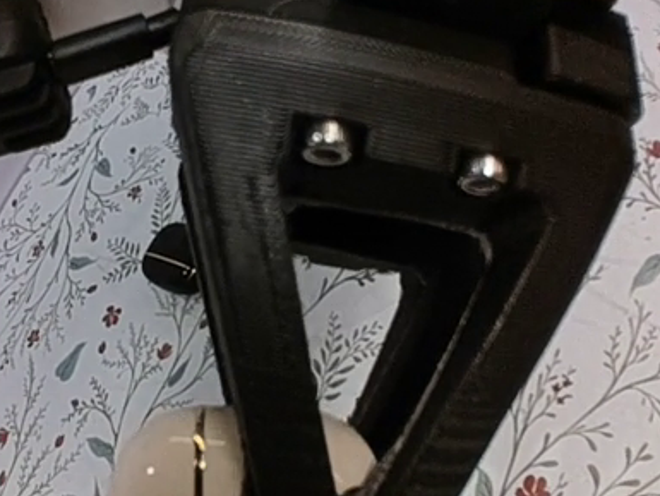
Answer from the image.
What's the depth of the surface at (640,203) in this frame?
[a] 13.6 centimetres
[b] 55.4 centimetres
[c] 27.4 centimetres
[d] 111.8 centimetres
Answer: c
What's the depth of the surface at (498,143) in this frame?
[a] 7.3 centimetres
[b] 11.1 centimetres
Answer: a
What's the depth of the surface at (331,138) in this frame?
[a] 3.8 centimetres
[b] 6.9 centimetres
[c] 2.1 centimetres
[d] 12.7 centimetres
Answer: b
